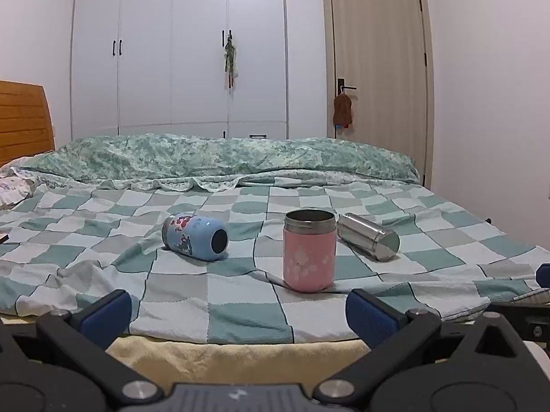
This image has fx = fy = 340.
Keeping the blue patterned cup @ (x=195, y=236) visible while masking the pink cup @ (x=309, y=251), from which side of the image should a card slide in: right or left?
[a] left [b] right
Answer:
b
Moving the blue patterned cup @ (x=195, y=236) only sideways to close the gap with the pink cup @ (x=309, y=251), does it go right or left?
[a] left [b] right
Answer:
b
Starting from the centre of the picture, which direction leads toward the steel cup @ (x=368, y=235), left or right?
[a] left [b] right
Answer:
b
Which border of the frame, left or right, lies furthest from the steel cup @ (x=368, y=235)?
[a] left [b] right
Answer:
a
